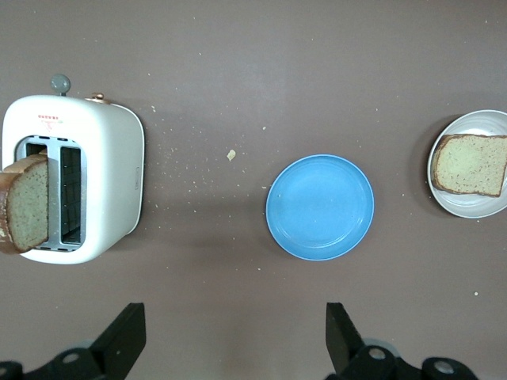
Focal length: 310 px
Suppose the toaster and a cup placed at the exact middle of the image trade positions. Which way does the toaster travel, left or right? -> right
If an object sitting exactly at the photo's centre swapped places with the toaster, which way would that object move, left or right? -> left
